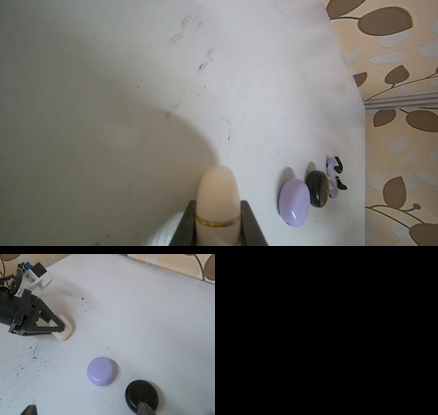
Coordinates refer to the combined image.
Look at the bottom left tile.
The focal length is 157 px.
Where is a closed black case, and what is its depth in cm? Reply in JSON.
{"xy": [142, 394], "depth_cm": 24.0}
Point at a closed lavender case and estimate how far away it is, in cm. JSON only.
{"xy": [101, 370], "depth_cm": 27.5}
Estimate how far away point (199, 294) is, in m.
0.385
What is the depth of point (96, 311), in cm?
40.7
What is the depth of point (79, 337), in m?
0.359
